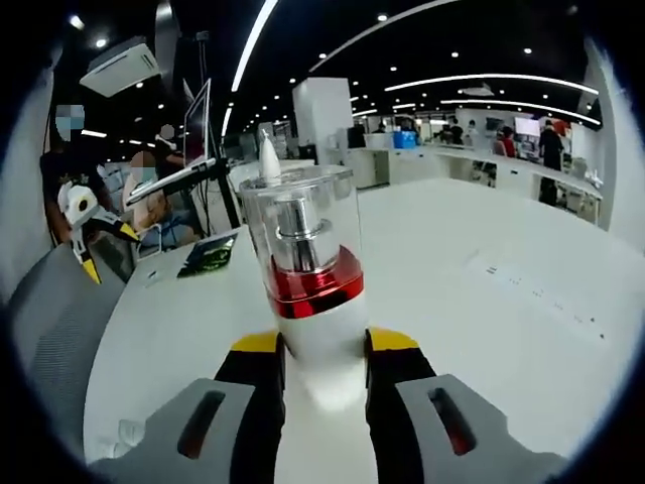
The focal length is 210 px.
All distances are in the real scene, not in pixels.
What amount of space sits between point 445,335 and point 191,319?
0.30 meters

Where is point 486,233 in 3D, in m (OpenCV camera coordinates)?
(0.316, -0.009, 0.330)

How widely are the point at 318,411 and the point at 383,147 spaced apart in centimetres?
337.1

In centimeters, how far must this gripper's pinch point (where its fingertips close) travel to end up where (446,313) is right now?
14.2

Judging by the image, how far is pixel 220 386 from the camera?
0.172 feet

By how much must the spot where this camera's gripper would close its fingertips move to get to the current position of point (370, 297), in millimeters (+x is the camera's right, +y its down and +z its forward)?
(43, 15, 115)

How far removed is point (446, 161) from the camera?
2.22m

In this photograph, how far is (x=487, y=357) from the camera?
13.0 centimetres

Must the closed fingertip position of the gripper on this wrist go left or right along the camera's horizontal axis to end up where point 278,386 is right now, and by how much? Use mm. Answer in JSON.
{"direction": "left", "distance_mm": 28}

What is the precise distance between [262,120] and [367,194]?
5.35m

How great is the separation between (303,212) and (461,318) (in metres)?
0.21

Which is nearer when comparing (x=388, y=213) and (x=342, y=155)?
(x=388, y=213)

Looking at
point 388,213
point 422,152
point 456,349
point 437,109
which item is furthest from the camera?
point 437,109

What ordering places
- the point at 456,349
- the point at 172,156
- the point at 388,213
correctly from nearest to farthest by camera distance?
the point at 456,349
the point at 388,213
the point at 172,156

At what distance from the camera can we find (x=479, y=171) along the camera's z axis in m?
2.58

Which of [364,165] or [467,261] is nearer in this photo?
[467,261]

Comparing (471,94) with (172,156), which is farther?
(471,94)

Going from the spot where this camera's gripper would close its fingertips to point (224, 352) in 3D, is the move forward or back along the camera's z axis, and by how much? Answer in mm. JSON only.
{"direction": "forward", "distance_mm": 58}

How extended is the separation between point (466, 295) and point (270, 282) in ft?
0.78

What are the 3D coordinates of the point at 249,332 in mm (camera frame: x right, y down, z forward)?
(-84, 105, 212)

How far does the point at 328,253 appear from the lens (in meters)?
0.07

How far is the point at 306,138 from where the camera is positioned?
4.43 metres

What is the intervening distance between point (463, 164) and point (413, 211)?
8.954ft

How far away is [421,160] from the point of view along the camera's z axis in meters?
2.34

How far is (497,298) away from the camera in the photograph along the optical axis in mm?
188

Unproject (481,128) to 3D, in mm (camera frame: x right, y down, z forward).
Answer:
(4008, -2806, 3814)

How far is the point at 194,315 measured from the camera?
0.790 feet
